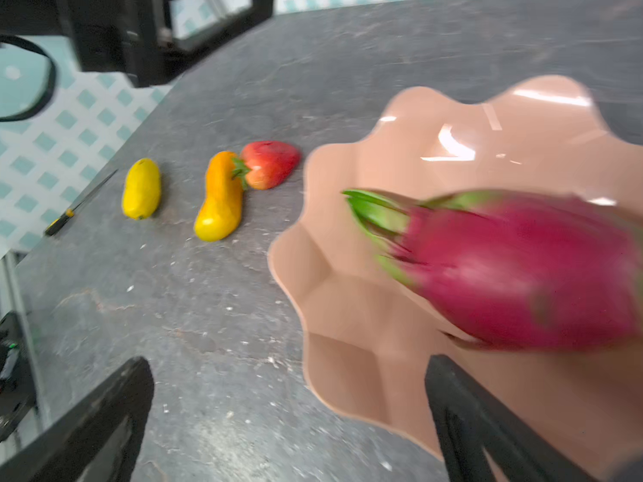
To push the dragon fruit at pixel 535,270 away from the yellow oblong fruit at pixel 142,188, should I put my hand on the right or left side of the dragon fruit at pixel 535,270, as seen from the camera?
Left

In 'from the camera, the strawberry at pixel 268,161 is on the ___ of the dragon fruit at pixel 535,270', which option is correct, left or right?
Left

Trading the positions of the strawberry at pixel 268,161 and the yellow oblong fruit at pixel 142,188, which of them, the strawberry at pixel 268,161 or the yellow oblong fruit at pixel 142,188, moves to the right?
The yellow oblong fruit

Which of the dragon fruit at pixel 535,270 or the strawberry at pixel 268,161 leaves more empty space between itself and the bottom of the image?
The strawberry

